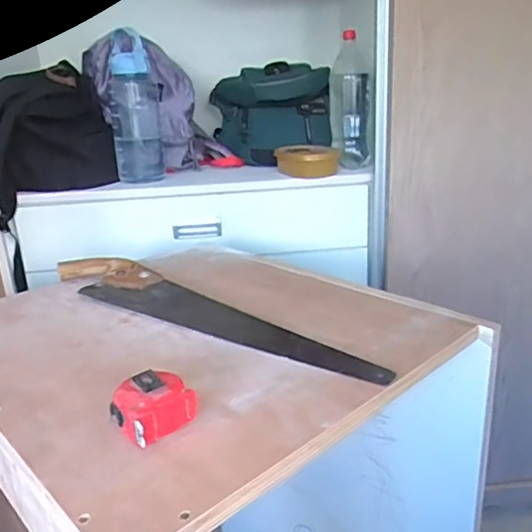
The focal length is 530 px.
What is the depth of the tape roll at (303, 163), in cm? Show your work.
Edge pixels: (274, 154), (340, 154)
True size ≈ 15.6 cm
Size in the image = 340 - 274 = 66 px
Distance from the camera = focal length · true size / size in the image = 530 · 15.6 / 66 = 125.3 cm
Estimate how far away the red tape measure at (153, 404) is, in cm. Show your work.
Edge pixels: (123, 433), (192, 389)
True size ≈ 7.3 cm
Size in the image = √((192 - 123)² + (433 - 389)²) = 82 px
Distance from the camera = focal length · true size / size in the image = 530 · 7.3 / 82 = 47.2 cm
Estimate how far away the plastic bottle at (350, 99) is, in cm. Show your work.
Edge pixels: (347, 28), (351, 169)
True size ≈ 31.9 cm
Size in the image = √((351 - 347)² + (169 - 28)²) = 141 px
Distance from the camera = focal length · true size / size in the image = 530 · 31.9 / 141 = 119.9 cm
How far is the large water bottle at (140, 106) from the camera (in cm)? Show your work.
Edge pixels: (130, 29), (140, 183)
True size ≈ 34.4 cm
Size in the image = √((140 - 130)² + (183 - 29)²) = 154 px
Distance from the camera = focal length · true size / size in the image = 530 · 34.4 / 154 = 118.4 cm
